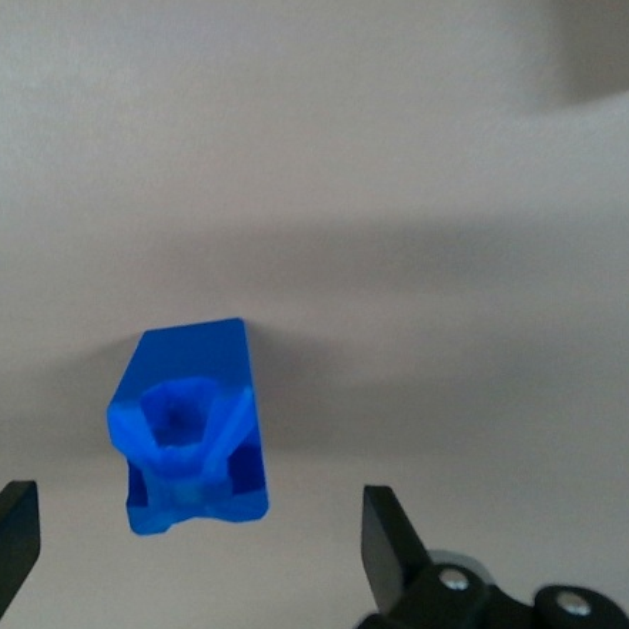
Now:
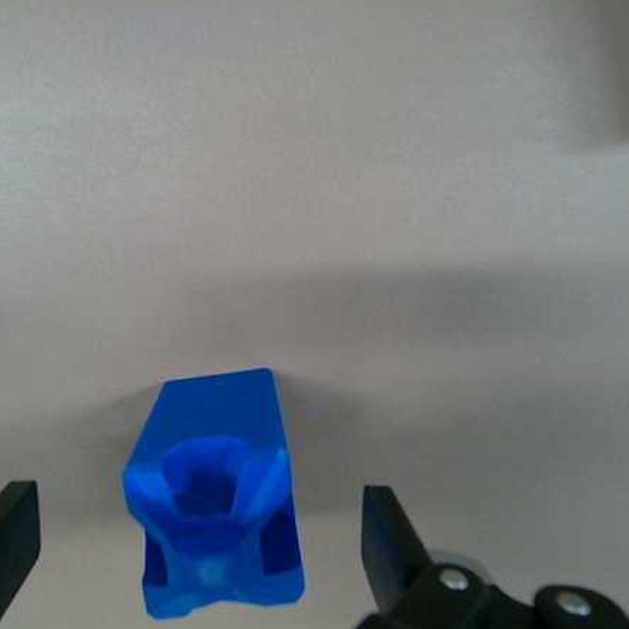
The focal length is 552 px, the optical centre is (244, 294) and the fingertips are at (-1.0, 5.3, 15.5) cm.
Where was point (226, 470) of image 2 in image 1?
[199, 407]
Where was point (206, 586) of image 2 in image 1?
[181, 505]
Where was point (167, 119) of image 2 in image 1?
[141, 81]
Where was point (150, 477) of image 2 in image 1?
[131, 413]
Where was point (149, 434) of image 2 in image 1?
[129, 377]
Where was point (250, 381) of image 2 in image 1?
[223, 330]
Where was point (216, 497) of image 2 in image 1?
[189, 429]
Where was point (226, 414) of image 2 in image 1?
[199, 359]
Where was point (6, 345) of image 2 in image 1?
out of view
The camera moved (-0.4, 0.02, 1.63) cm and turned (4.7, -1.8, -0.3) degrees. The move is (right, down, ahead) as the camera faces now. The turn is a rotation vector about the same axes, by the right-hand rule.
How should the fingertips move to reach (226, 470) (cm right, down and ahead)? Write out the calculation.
Match in image 1: (199, 407)
Lens distortion: small
With the camera's turn undone = (199, 407) rotated by (-4.7, 1.8, 0.3) degrees = (215, 455)
Parallax in y = 455 - 470 = -15 px
Pixels from centre = 455 - 294 = 161 px
Depth = (focal length * move down - pixels from centre * move ahead) / parallax = (552 * 0.02 - 161 * 1.63) / (-15) = (11.04 - 262.43) / (-15) = -251.39 / (-15) = 16.8 cm
Right of the camera = (x - centre x) * depth / focal length = (226 - 244) * 16.8 / 552 = -0.5 cm
Down from the camera = (y - centre y) * depth / focal length = (470 - 294) * 16.8 / 552 = 5.4 cm
Offset = (right, down, depth) - fingertips = (-0.5, 5.4, 16.8) - (-1.0, 5.3, 15.5) = (0.5, 0.1, 1.3) cm
Between the fingers? maybe
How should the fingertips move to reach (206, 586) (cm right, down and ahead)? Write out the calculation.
Match in image 1: (181, 505)
Lens distortion: small
With the camera's turn undone = (181, 505) rotated by (-4.7, 1.8, 0.3) degrees = (195, 558)
Parallax in y = 558 - 586 = -28 px
Pixels from centre = 558 - 294 = 264 px
Depth = (focal length * move down - pixels from centre * move ahead) / parallax = (552 * 0.02 - 264 * 1.63) / (-28) = (11.04 - 430.32) / (-28) = -419.28 / (-28) = 15.0 cm
Right of the camera = (x - centre x) * depth / focal length = (206 - 244) * 15.0 / 552 = -1.0 cm
Down from the camera = (y - centre y) * depth / focal length = (586 - 294) * 15.0 / 552 = 7.9 cm
Offset = (right, down, depth) - fingertips = (-1.0, 7.9, 15.0) - (-1.0, 5.3, 15.5) = (0.0, 2.6, -0.5) cm
Between the fingers? no
